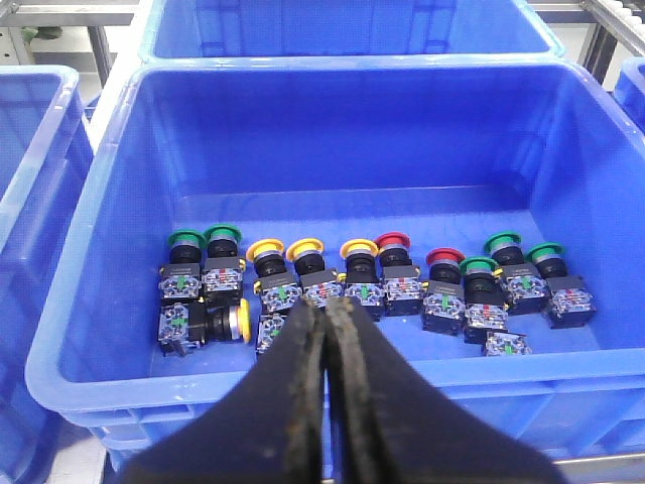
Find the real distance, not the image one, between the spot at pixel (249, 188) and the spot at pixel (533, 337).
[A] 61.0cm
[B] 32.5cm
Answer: [B] 32.5cm
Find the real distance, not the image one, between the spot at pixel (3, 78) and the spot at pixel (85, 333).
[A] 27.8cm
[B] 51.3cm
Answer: [A] 27.8cm
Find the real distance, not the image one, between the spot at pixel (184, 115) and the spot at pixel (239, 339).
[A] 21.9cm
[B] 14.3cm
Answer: [A] 21.9cm
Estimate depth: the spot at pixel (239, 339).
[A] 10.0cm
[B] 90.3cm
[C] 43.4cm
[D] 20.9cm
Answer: [C] 43.4cm
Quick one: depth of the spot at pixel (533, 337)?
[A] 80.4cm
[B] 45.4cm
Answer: [B] 45.4cm
